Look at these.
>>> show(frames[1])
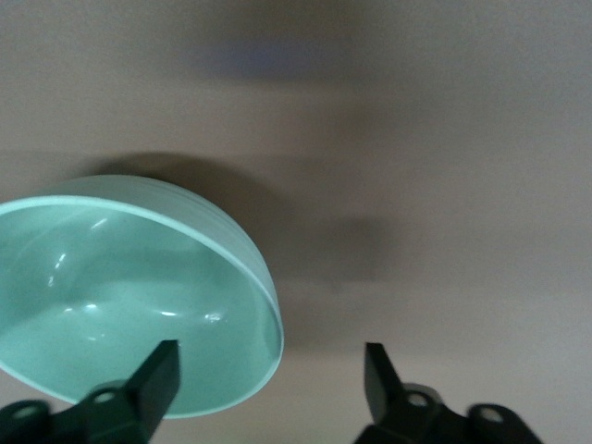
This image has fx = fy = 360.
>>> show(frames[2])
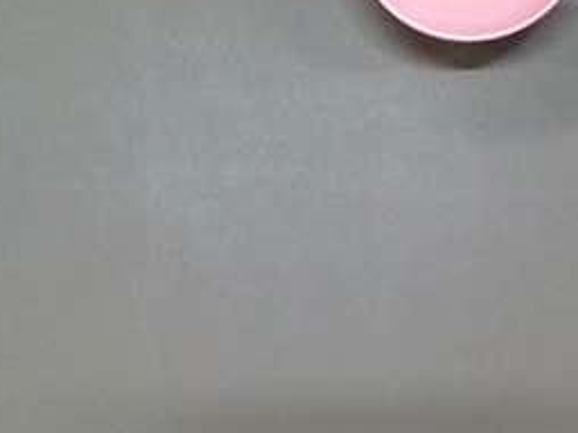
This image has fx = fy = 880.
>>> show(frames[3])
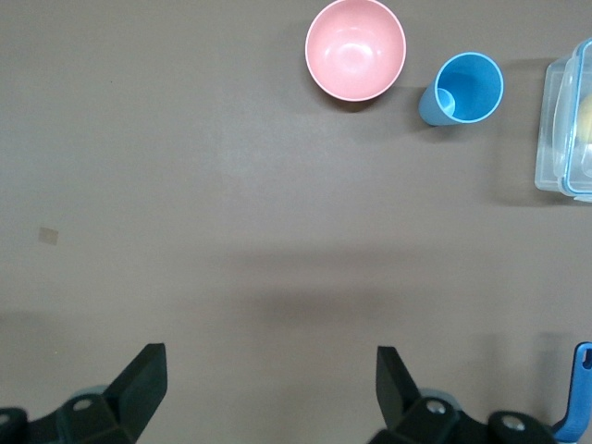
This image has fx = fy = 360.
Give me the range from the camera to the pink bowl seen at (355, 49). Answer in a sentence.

It's about 51.8 cm away.

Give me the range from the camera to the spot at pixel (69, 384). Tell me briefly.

59.1 cm from the camera.

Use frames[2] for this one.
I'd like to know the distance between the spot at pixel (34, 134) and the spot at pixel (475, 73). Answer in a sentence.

My estimate is 27.9 cm.

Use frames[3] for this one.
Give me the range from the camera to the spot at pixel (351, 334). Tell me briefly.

Around 57.5 cm.

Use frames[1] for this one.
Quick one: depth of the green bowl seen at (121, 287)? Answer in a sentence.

The camera is 19.6 cm from the green bowl seen at (121, 287).

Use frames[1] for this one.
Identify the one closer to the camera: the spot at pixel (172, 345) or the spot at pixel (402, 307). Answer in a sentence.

Pretty sure it's the spot at pixel (172, 345).

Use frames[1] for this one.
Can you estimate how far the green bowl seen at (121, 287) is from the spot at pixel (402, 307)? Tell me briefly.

16.4 cm

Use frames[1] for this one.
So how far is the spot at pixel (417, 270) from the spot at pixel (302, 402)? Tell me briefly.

Straight line: 15.3 cm.

